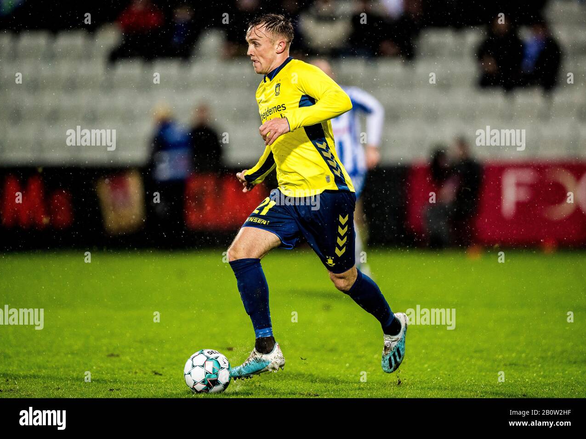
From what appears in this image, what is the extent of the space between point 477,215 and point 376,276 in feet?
10.6

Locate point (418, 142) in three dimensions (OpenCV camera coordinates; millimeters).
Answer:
(2105, -1296, 13674)

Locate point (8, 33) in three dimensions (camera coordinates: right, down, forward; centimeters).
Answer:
(-488, -319, 1393)

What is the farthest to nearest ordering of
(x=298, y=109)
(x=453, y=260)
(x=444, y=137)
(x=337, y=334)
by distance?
(x=444, y=137)
(x=453, y=260)
(x=337, y=334)
(x=298, y=109)

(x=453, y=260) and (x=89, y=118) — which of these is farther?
(x=89, y=118)

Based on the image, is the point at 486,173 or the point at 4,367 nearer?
the point at 4,367

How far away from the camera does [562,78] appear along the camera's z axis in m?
14.1

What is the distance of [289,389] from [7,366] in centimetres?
182

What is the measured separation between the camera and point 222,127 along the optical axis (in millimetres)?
13651

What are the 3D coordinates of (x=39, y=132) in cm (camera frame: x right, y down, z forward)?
(-420, -144, 1347)

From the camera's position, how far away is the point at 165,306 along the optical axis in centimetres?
726

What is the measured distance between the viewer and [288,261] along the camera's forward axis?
429 inches

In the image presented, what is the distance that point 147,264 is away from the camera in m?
10.4

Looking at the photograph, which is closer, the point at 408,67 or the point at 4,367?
the point at 4,367

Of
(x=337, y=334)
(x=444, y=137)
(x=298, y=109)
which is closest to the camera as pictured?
(x=298, y=109)

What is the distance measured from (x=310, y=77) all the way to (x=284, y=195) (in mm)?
652

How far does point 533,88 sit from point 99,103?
7384 mm

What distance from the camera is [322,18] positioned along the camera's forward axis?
13507 millimetres

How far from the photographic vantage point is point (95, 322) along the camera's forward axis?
21.4 feet

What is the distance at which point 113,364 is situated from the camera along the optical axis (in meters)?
4.92

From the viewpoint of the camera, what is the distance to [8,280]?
352 inches

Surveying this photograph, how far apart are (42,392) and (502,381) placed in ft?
8.00

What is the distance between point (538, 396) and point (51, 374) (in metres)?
2.68
